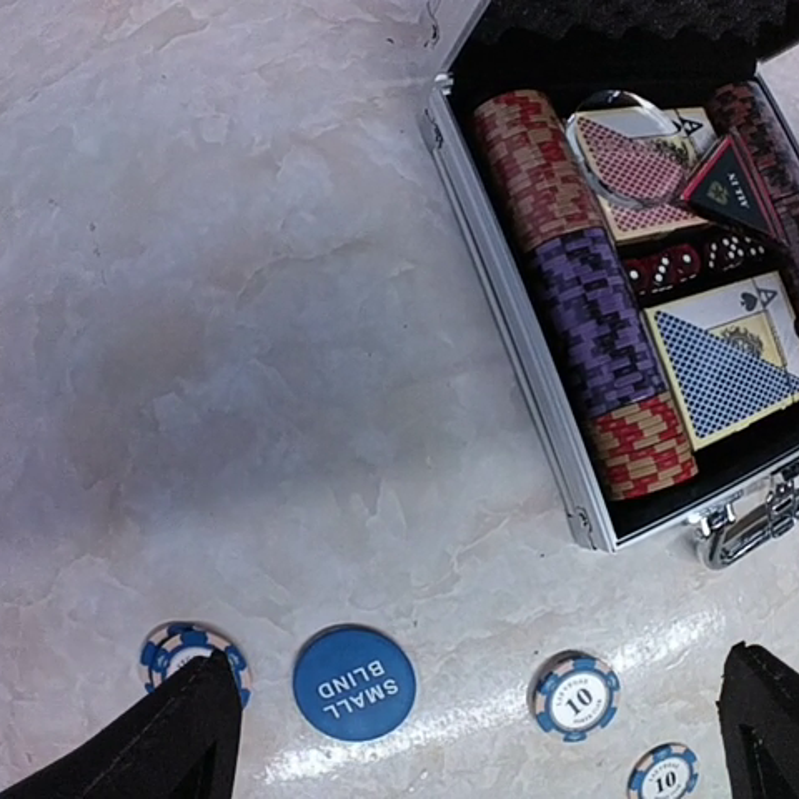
If someone crossed the chrome handle over to the gripper's opposite side, would it move left or right as seen by the camera?
A. left
B. right
A. left
If y grows downward from the top of the photo, does the chrome handle have a bigger y than the blue round button @ column 355, row 678?
A. no
B. yes
A. no
If this photo were mirrored left-to-right, would the chrome handle then appear to the right of the blue round button @ column 355, row 678?
A. no
B. yes
A. no
After turning the picture upside down, would the blue round button @ column 355, row 678 end up nearer the top edge than the chrome handle?
A. no
B. yes
B. yes
